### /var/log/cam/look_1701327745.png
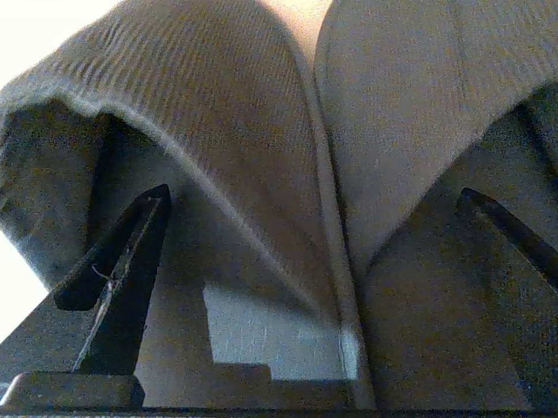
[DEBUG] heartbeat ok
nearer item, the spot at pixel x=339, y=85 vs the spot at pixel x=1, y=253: The spot at pixel x=339, y=85.
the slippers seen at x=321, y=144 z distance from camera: 10 centimetres.
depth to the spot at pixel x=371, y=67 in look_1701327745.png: 10 centimetres.
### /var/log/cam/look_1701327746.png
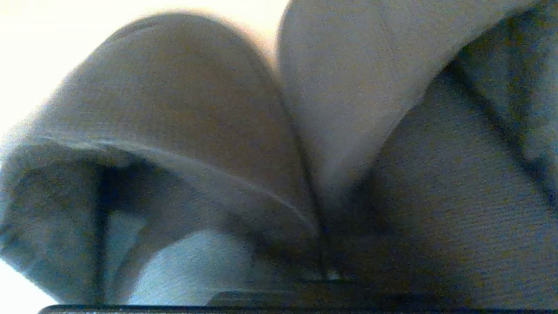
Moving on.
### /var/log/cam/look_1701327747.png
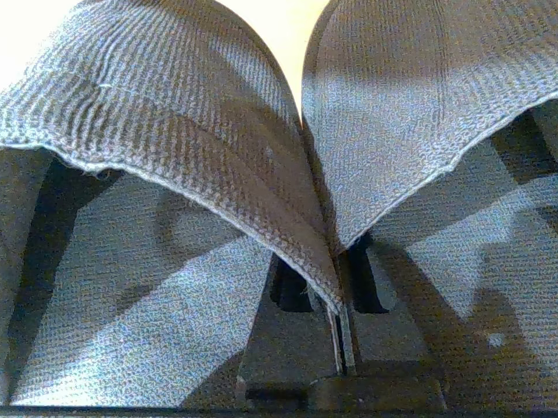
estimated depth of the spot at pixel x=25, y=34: 30 centimetres.
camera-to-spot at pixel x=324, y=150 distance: 13 centimetres.
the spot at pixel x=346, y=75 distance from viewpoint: 13 centimetres.
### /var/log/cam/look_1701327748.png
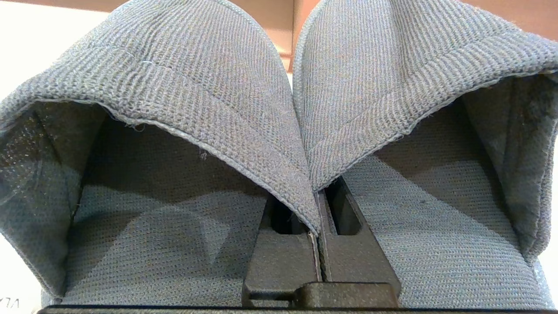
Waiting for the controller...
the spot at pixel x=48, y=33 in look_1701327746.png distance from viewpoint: 18 centimetres.
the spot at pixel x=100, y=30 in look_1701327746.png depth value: 18 centimetres.
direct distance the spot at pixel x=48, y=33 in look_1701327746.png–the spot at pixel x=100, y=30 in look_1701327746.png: 3 centimetres.
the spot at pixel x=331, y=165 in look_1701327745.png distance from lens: 10 centimetres.
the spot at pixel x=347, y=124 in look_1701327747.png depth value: 12 centimetres.
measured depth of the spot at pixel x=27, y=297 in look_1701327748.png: 35 centimetres.
